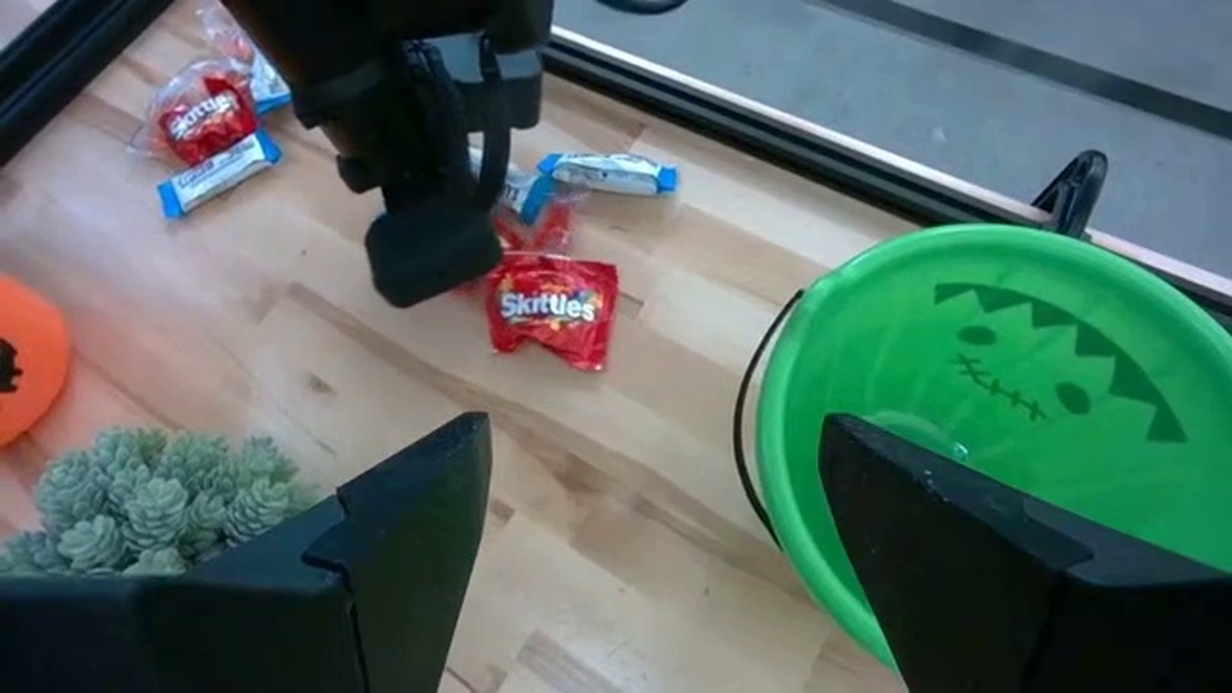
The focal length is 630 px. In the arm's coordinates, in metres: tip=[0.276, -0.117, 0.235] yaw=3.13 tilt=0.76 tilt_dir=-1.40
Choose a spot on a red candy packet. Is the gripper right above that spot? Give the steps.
Red candy packet: at (553, 291)
Where the gripper would land: (712, 549)
Error right in the image ≈ -0.087 m
Error up in the image ≈ 0.147 m
Image right, in the arm's axes = (cos(yaw), sin(yaw)) = (cos(3.13), sin(3.13)) = (-1.000, 0.012)
Image up, in the arm's axes = (-sin(yaw), cos(yaw)) = (-0.012, -1.000)
Move = error right × image right + error up × image up = -0.087 × (-1.000, 0.012) + 0.147 × (-0.012, -1.000) = (0.085, -0.148) m
New position = tip + move = (0.276, -0.117) + (0.085, -0.148) = (0.361, -0.265) m
Distance to move = √(0.085² + (-0.148)²) = 0.171 m
Lined up (within 0.02 m)? 0.171 ≥ 0.02, so no
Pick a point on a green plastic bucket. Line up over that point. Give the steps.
Green plastic bucket: at (990, 337)
Where the gripper would land: (712, 549)
Error right in the image ≈ 0.131 m
Error up in the image ≈ 0.085 m
Image right, in the arm's axes = (cos(yaw), sin(yaw)) = (cos(3.13), sin(3.13)) = (-1.000, 0.012)
Image up, in the arm's axes = (-sin(yaw), cos(yaw)) = (-0.012, -1.000)
Move = error right × image right + error up × image up = 0.131 × (-1.000, 0.012) + 0.085 × (-0.012, -1.000) = (-0.132, -0.083) m
New position = tip + move = (0.276, -0.117) + (-0.132, -0.083) = (0.144, -0.200) m
Distance to move = √((-0.132)² + (-0.083)²) = 0.156 m
Lined up before the move (within 0.02 m)? 0.156 ≥ 0.02, so no
